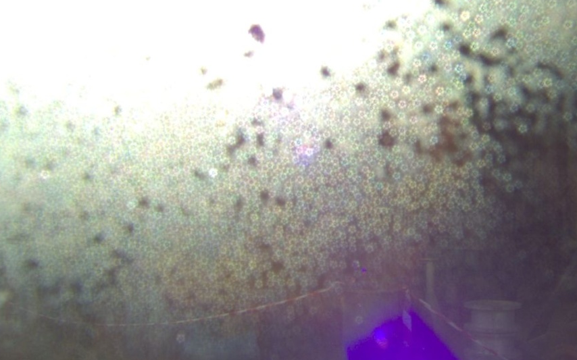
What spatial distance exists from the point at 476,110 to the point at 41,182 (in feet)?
38.1

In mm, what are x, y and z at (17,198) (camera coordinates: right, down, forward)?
(-4577, 312, 11605)

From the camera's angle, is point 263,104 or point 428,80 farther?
point 263,104

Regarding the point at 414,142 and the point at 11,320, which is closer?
the point at 11,320

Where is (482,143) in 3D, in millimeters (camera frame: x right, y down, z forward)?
(5692, -1035, 19193)

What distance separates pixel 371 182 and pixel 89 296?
10.7 m

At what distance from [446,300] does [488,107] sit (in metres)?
10.1

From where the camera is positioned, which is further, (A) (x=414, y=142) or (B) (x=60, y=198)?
(A) (x=414, y=142)

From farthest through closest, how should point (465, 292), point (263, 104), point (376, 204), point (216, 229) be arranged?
point (263, 104), point (376, 204), point (465, 292), point (216, 229)

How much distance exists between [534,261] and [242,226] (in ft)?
21.7

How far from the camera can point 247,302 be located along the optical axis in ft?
23.5

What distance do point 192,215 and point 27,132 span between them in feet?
19.0

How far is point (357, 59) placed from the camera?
14676mm

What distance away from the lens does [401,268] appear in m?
9.29

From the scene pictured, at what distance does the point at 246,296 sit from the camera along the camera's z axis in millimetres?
7189

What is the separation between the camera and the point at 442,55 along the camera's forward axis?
13.8 meters

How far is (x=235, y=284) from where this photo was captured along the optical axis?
23.9 ft

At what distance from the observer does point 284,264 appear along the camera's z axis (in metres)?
7.24

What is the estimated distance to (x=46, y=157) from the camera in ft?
36.5

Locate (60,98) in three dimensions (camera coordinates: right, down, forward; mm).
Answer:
(-7003, -2404, 21082)

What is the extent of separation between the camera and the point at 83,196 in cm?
1166

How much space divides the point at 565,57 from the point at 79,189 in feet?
32.0

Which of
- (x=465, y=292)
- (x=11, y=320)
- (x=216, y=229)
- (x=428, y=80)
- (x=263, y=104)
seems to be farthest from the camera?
(x=263, y=104)
